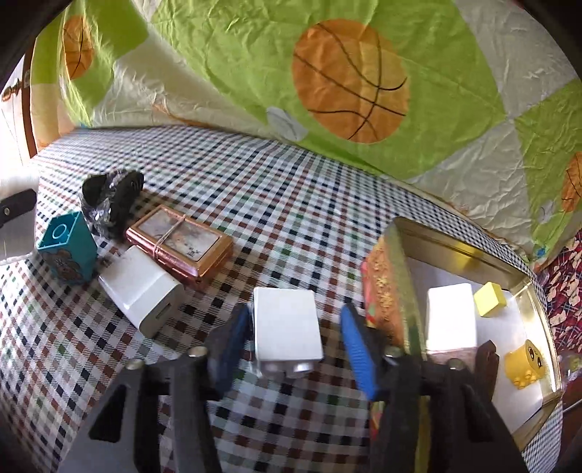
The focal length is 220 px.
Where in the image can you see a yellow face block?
[525, 362]

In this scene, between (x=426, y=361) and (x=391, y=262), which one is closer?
(x=426, y=361)

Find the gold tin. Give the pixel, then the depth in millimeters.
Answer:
[404,276], 116 millimeters

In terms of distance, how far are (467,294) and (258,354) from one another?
0.103 metres

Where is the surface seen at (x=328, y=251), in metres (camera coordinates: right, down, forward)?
(0.029, 0.001, 0.188)

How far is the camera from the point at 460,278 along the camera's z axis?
7.89 inches

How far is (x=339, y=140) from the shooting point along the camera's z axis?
0.272 metres

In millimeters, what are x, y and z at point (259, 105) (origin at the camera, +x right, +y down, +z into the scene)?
(-47, -198, 257)

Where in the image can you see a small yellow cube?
(489, 298)

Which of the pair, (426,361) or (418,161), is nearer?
(426,361)

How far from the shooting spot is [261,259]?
16.5 centimetres

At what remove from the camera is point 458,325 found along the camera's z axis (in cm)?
7.4

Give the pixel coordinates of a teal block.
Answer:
(67, 245)

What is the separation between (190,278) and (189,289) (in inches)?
0.49

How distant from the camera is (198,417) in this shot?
43 millimetres

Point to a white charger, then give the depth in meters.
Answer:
[140,289], 0.101 meters

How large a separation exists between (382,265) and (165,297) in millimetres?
137

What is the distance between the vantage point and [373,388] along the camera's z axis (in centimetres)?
6.2

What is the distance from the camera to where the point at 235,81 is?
0.744 feet

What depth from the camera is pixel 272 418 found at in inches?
3.69

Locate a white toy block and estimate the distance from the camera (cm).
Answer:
(286, 329), 9.8 cm

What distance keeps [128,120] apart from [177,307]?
1.207 ft
